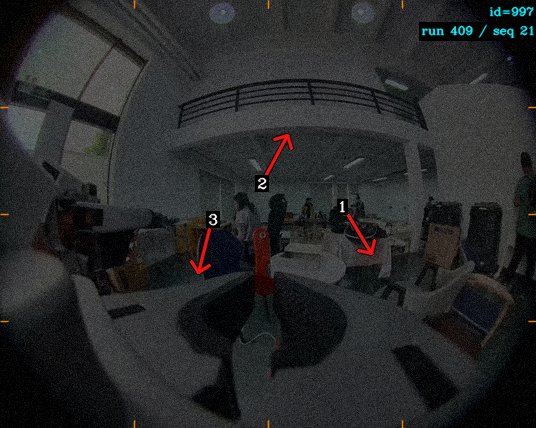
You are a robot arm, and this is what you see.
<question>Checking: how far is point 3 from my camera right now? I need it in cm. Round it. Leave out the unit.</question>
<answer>183</answer>
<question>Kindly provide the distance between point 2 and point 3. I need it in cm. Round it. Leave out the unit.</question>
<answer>324</answer>
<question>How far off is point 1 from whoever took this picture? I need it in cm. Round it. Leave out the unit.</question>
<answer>105</answer>
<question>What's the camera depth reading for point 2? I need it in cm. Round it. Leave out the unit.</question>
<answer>256</answer>
